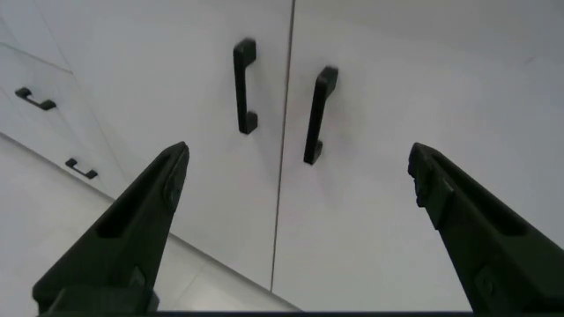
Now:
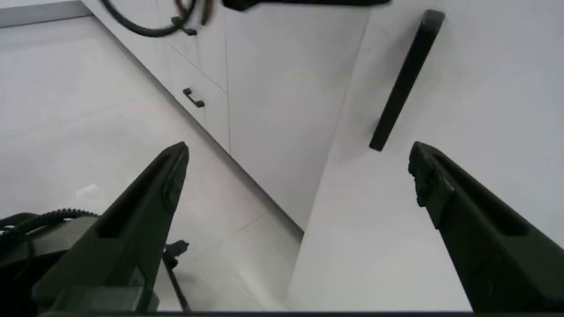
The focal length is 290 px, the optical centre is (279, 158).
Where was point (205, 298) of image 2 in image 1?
out of view
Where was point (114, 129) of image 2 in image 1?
out of view
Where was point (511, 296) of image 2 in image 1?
on the gripper
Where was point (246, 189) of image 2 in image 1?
[175, 246]
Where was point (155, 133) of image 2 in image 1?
[47, 214]
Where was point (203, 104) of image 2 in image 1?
[94, 173]
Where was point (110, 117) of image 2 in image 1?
out of view
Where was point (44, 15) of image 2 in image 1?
out of view
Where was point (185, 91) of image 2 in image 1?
[68, 163]
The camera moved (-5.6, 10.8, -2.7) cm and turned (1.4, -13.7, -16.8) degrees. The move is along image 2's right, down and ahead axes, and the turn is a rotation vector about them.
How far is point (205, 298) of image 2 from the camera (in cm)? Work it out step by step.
Same point in image 1: out of view, so can't triangulate
Estimated depth: about 68.6 cm
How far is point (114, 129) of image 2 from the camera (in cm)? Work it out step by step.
Same point in image 1: out of view, so can't triangulate
Estimated depth: about 107.2 cm
